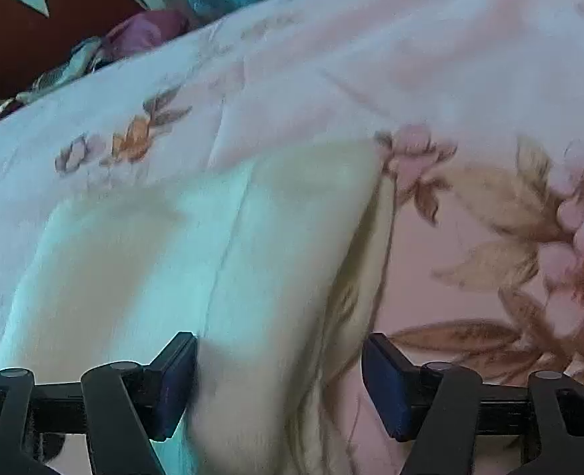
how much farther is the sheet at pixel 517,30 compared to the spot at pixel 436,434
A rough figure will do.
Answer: About 7 in
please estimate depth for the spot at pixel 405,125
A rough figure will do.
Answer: About 9 in
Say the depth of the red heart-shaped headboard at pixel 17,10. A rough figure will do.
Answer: About 56 in
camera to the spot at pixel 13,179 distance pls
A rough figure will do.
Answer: About 16 in
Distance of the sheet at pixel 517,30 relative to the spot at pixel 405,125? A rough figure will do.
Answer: About 4 in
